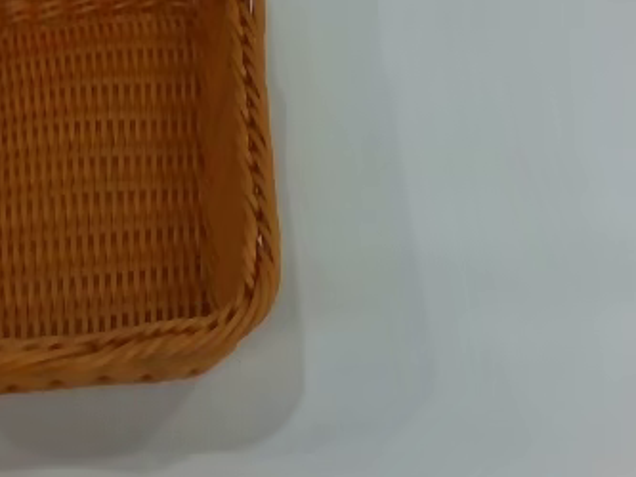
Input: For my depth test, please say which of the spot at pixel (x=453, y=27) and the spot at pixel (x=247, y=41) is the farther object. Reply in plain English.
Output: the spot at pixel (x=453, y=27)
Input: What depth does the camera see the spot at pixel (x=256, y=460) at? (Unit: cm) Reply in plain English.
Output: Estimated at 49.8 cm.
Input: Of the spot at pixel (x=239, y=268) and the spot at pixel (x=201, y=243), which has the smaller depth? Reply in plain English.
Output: The nearer one is the spot at pixel (x=239, y=268).
